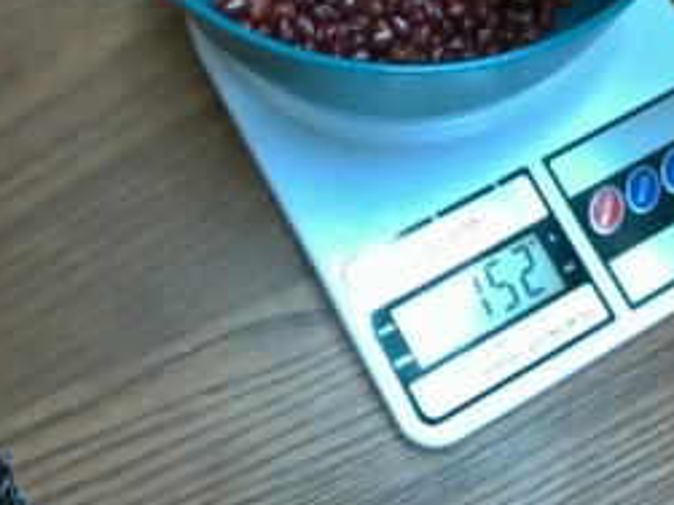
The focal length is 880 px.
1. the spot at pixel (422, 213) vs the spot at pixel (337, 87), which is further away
Farther: the spot at pixel (422, 213)
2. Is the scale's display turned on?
Yes, the display is showing a number.
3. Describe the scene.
A white digital kitchen scale sits on a brown wood-grain surface. A teal bowl of shiny, dark reddish-brown beans rests on it, partly cut off by the top of the photo. The scale's display reads 152, and there are red and blue round buttons beside it.
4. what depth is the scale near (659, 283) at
265 millimetres, roughly.
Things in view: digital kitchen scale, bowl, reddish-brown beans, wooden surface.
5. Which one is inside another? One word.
Beans
